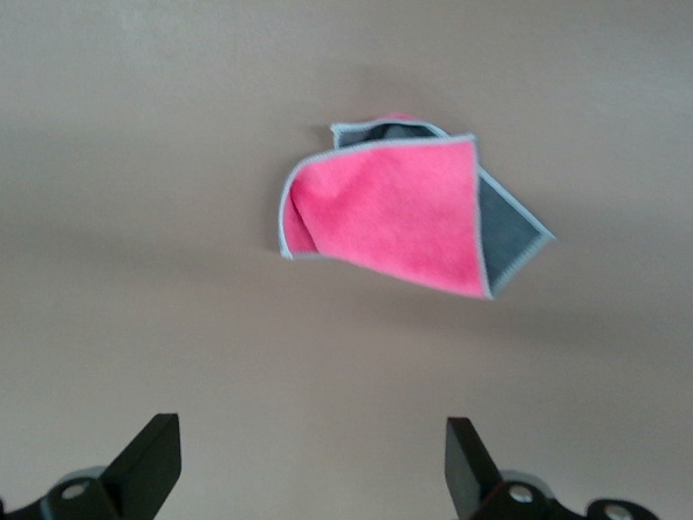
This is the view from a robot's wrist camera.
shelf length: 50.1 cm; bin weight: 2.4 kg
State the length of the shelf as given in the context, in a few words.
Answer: 50.1 cm
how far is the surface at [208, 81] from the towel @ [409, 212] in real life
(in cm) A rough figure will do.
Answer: About 20 cm
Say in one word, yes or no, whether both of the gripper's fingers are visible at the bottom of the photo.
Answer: Yes
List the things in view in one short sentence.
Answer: A folded pink and grey cloth lies on a plain beige surface, with two black gripper fingers at the bottom edge.
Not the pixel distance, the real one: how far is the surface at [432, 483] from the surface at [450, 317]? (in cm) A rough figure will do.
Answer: About 20 cm
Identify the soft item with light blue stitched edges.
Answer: It is a folded cloth, pink on one side and dark grey on the other.
